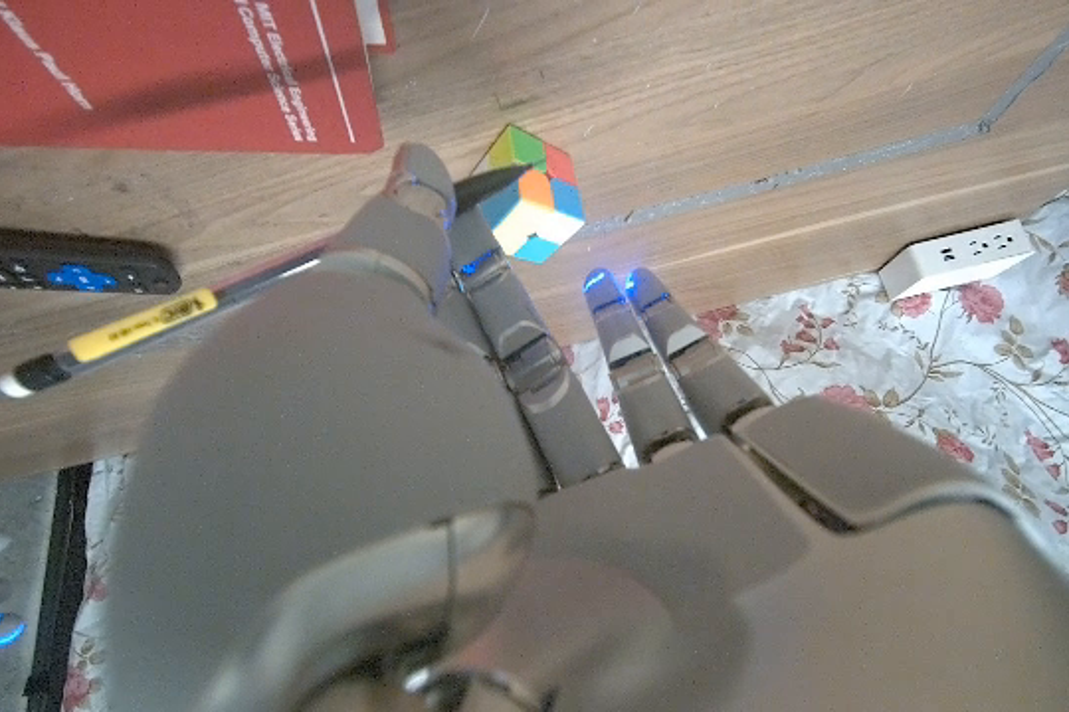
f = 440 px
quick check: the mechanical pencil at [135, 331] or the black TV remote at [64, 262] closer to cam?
the mechanical pencil
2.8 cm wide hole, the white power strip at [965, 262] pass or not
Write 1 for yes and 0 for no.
0
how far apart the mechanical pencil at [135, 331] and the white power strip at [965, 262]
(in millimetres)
712 mm
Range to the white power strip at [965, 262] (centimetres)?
53.0 cm
